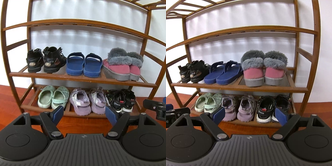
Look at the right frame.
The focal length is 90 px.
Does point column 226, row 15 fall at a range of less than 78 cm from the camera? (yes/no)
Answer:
yes
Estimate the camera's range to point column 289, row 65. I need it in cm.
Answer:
48 cm
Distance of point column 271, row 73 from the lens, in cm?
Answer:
31 cm
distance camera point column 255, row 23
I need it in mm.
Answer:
410 mm
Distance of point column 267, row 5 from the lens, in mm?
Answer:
347 mm
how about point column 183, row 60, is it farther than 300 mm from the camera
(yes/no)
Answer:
yes
